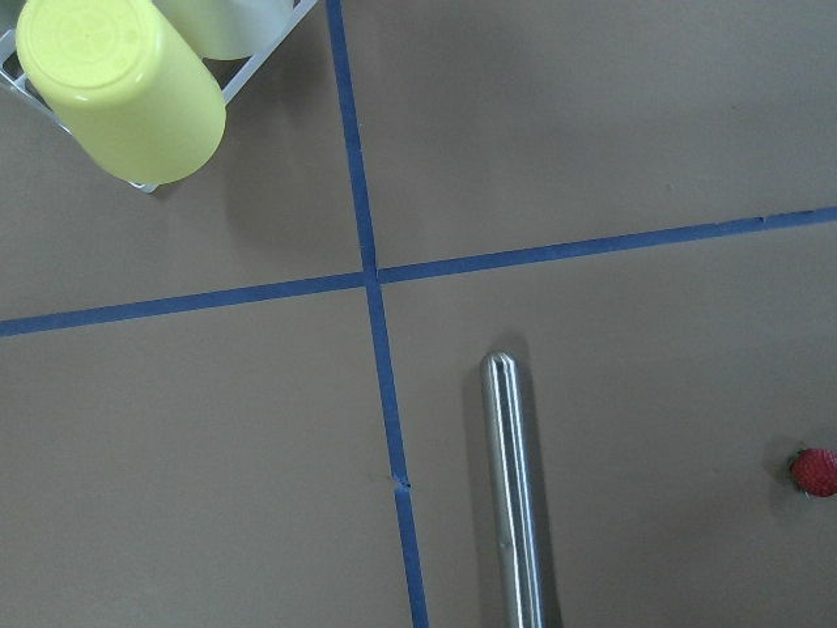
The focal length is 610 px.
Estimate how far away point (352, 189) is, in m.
0.398
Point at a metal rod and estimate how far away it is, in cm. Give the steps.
Location: (501, 380)
Edge pixels: (495, 492), (530, 488)
Apparent size = √((530 - 495)² + (492 - 488)²) = 35 px
Real size ≈ 2.2 cm
Distance = focal length × real size / apparent size = 610 × 2.2 / 35 = 38.3 cm
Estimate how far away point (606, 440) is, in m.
0.398
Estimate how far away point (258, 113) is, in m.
0.397
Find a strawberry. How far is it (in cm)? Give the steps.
Location: (815, 465)
Edge pixels: (813, 449), (813, 495)
Apparent size = 495 - 449 = 46 px
Real size ≈ 2.9 cm
Distance = focal length × real size / apparent size = 610 × 2.9 / 46 = 38.5 cm
